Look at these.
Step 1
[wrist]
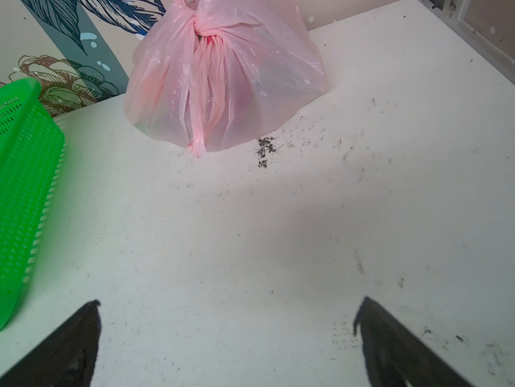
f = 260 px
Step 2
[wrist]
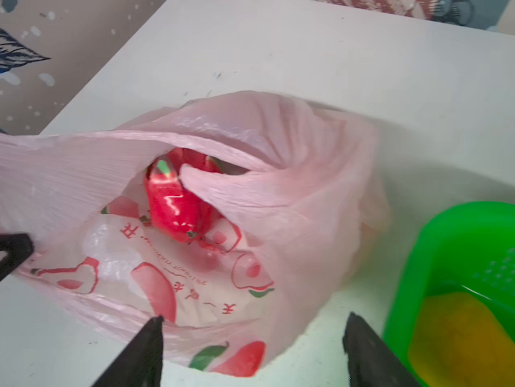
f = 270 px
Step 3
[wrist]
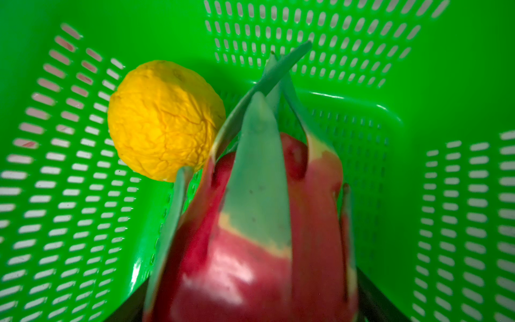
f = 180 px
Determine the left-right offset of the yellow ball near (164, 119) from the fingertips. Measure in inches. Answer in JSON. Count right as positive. {"right_in": -1.9}
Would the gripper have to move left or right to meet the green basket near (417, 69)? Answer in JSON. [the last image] {"result": "right"}
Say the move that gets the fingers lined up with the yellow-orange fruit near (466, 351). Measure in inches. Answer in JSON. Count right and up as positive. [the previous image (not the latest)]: {"right_in": 5.7, "up_in": -3.9}
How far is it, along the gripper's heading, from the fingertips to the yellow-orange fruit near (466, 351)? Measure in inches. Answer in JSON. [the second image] {"result_in": 2.1}
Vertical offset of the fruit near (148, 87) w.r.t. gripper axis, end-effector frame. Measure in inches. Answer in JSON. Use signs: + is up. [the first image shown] {"up_in": 0.7}
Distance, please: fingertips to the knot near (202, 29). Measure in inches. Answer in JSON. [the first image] {"result_in": 11.3}
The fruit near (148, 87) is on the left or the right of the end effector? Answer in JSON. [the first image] {"result": "left"}
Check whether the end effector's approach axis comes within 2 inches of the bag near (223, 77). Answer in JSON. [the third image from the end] {"result": true}
